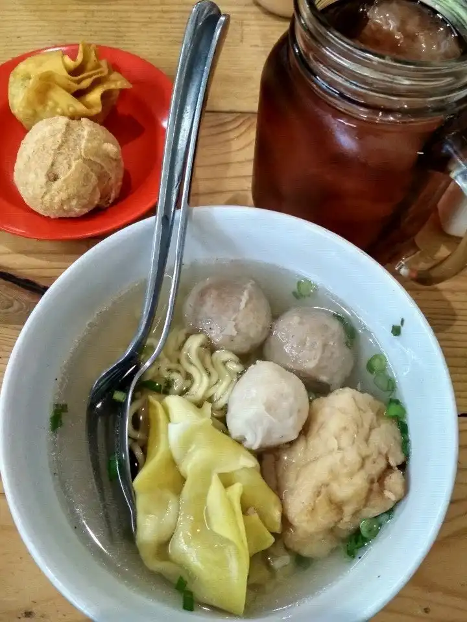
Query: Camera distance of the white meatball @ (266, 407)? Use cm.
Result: 29.8 cm.
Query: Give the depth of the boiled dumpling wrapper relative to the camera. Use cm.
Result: 30.1 cm.
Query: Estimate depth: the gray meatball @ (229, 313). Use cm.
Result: 33.0 cm.
